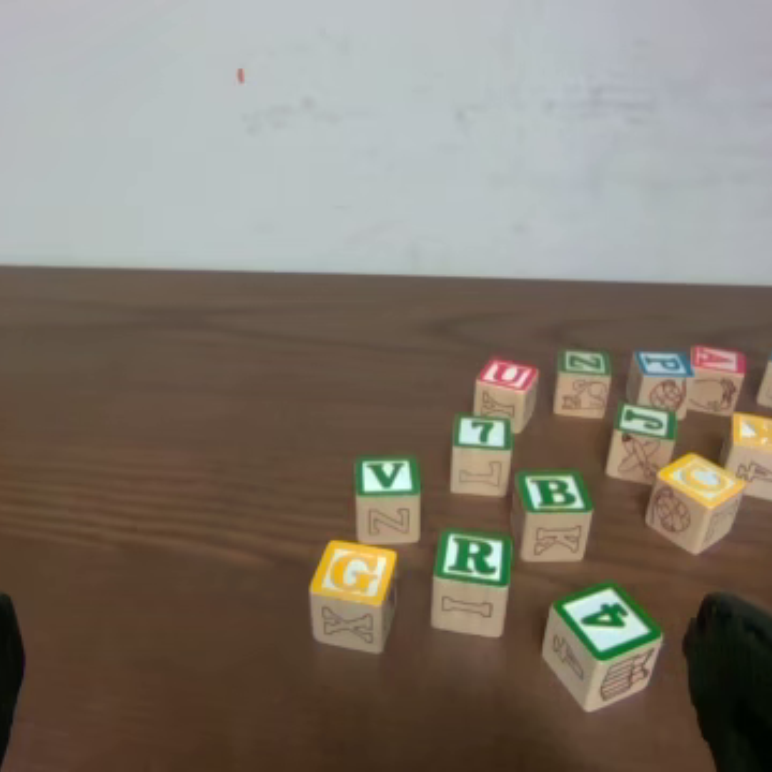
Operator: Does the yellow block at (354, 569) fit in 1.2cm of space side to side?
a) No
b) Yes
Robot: a)
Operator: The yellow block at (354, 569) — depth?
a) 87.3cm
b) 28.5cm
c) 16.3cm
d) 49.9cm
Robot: b)
